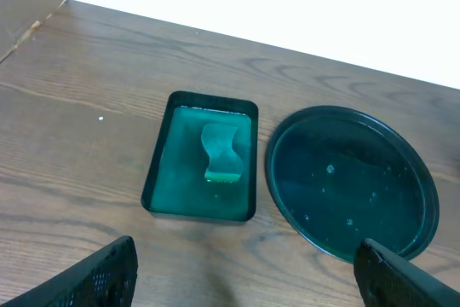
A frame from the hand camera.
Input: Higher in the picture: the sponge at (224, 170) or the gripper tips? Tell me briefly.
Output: In the picture, the sponge at (224, 170) appears higher than the gripper tips.
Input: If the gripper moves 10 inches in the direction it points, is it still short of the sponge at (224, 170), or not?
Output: yes
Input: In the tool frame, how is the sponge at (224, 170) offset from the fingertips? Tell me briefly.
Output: Go 1.6 inches left, 7.0 inches down and 14.5 inches forward.
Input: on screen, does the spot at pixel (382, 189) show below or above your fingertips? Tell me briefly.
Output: The spot at pixel (382, 189) appears above the fingertips in the picture.
